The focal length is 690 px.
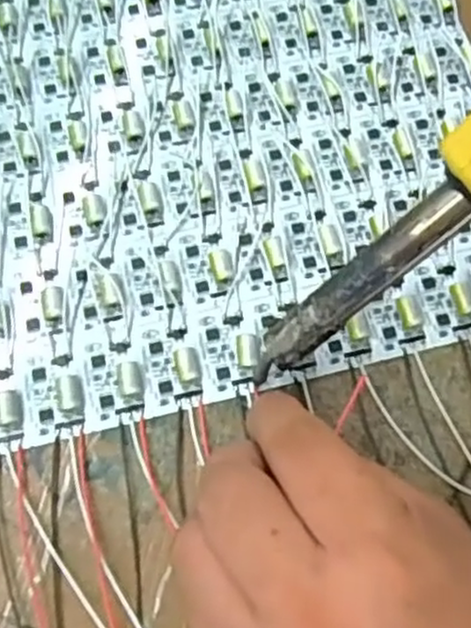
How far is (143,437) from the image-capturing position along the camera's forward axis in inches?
10.42

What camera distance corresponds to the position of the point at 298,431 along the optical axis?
0.709ft

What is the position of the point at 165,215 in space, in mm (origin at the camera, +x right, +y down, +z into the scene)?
(-29, -42, 284)

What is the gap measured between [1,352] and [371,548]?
0.155m

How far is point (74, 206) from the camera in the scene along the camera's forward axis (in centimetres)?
28.2

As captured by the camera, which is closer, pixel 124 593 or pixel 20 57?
pixel 124 593

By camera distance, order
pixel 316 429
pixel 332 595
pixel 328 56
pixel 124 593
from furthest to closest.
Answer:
pixel 328 56
pixel 124 593
pixel 316 429
pixel 332 595

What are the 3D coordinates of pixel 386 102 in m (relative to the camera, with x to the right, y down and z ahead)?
(0.068, -0.096, 0.304)

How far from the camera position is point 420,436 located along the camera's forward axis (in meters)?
0.270

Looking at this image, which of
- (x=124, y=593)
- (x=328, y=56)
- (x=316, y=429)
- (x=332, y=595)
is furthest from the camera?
(x=328, y=56)

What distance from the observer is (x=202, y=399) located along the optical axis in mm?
268

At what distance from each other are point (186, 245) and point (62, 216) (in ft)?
0.174

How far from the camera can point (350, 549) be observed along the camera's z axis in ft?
0.611

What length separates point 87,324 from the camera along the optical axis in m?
0.272

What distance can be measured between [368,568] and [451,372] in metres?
0.114

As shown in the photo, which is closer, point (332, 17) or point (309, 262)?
point (309, 262)

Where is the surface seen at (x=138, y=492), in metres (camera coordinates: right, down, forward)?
(-0.035, 0.064, 0.261)

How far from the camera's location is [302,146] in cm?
29.6

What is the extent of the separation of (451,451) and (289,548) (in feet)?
0.329

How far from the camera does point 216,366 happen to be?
0.271 m

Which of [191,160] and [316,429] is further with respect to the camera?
[191,160]

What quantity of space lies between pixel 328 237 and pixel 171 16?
0.436 feet

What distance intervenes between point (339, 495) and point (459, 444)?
9.1cm
